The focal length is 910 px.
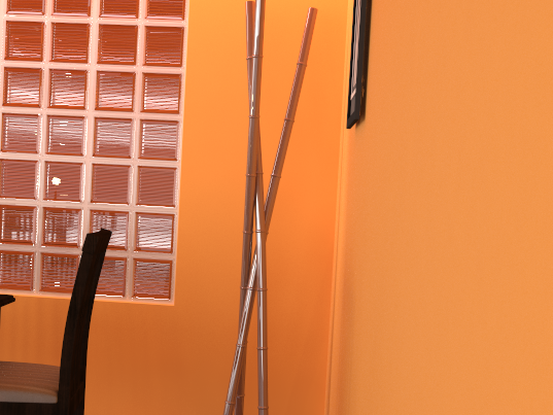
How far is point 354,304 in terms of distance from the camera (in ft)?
6.99

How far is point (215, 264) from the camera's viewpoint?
3427 millimetres

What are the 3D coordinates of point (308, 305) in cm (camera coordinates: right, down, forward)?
(12, 37, 342)

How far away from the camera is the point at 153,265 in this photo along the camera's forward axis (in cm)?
345

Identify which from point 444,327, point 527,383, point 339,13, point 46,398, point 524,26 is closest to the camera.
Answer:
point 527,383

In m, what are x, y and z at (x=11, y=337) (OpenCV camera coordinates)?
(-1.02, 0.50, 3.45)

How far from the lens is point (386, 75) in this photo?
1.65 meters

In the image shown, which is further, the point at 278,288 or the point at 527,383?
the point at 278,288

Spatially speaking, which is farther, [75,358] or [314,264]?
[314,264]

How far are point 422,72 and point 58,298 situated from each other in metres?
2.56

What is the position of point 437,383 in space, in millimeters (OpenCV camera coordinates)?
(157, 173, 908)

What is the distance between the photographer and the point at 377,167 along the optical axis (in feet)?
5.69

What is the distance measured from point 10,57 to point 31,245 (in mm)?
726

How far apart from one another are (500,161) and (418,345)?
42 cm

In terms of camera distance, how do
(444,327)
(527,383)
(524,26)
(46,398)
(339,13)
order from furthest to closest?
(339,13)
(46,398)
(444,327)
(524,26)
(527,383)

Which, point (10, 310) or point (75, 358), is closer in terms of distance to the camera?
point (75, 358)

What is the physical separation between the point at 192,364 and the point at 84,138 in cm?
95

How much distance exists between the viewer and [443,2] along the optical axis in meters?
1.02

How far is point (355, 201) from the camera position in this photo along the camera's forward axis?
7.56ft

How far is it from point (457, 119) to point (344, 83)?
2458mm

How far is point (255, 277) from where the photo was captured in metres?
3.15

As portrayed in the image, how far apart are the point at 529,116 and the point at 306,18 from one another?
287 cm

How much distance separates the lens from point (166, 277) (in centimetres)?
345
